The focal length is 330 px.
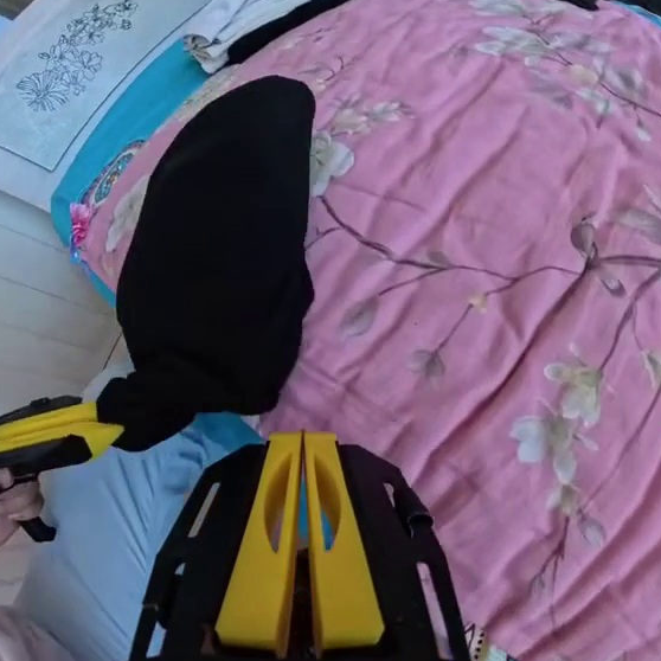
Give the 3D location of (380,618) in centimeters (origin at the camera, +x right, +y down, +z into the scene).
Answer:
(1.1, 5.4, 4.8)

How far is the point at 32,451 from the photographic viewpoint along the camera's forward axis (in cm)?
14.1

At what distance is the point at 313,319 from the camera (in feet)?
0.721

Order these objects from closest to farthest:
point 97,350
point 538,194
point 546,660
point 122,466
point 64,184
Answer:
point 546,660 → point 538,194 → point 122,466 → point 64,184 → point 97,350

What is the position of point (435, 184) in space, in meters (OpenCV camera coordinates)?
(0.070, -0.102, 0.220)

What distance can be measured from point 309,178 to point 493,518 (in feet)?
0.872

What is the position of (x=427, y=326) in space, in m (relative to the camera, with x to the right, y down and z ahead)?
(0.054, -0.004, 0.188)

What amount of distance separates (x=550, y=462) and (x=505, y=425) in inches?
1.17

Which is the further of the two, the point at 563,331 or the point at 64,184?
the point at 64,184

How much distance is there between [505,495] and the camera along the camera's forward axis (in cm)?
13.9

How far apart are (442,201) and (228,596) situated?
23.3 centimetres

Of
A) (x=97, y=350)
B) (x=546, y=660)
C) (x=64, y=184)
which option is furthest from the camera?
(x=97, y=350)

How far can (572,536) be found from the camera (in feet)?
0.386

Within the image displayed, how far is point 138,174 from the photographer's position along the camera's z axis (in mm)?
435

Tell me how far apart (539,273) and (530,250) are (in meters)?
0.015

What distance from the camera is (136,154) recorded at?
1.581 feet

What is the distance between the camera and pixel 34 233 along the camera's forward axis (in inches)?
30.78

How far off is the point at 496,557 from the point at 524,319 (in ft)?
0.408

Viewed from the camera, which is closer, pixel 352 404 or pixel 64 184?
pixel 352 404

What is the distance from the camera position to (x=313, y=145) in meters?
0.277

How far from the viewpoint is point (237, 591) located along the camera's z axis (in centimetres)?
5.2

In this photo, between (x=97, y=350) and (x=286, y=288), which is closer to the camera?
(x=286, y=288)
